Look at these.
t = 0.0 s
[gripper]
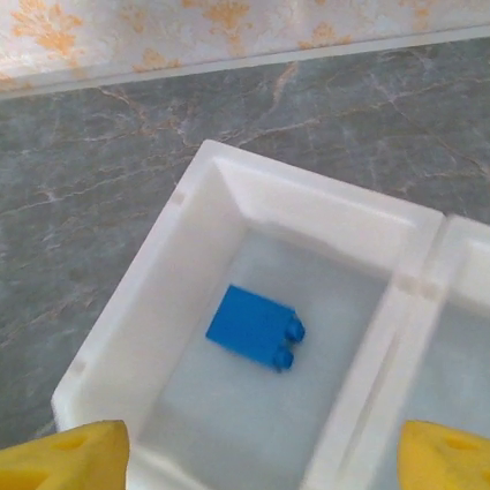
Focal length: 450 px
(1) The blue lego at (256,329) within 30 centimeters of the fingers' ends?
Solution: Yes.
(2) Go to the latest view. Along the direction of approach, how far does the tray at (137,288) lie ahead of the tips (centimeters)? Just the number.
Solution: 11.3
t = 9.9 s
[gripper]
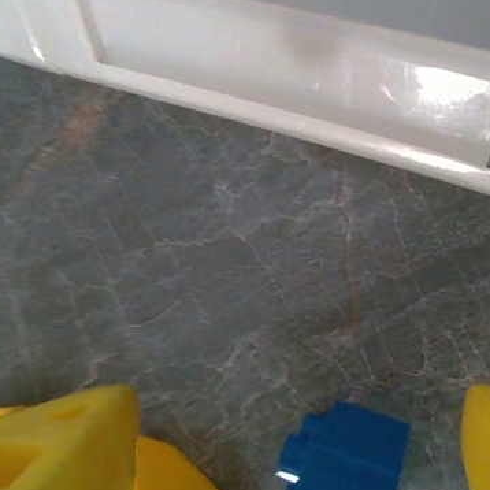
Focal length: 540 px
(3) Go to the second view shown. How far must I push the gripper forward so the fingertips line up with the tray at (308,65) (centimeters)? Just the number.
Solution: 3.5
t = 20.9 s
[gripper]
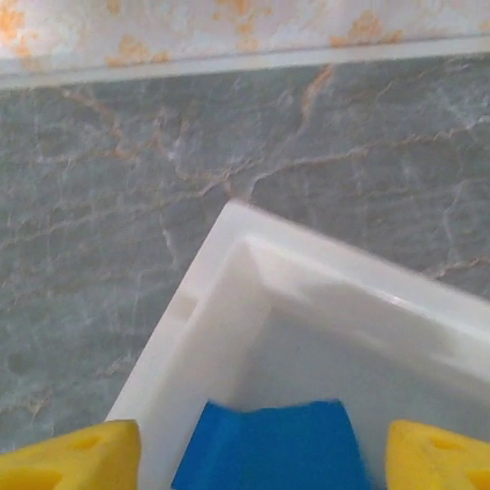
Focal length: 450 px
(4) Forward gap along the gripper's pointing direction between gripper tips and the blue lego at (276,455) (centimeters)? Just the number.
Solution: 4.0
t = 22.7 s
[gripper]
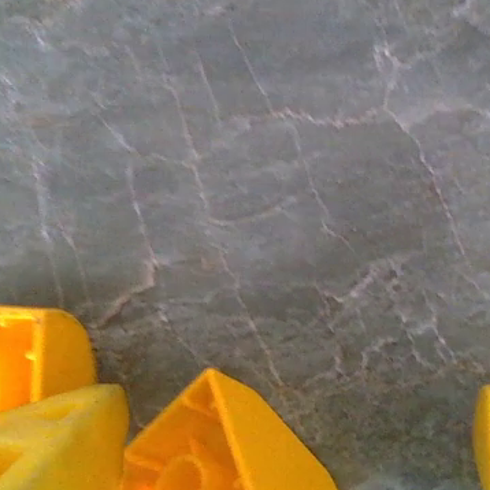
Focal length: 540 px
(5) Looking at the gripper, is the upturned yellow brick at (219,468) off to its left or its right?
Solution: left
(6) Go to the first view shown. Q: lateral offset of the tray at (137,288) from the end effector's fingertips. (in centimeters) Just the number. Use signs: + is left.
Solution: 5.8
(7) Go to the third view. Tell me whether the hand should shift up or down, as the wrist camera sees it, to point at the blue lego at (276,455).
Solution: down
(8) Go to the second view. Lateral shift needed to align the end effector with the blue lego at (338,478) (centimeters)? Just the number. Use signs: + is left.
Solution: -0.7
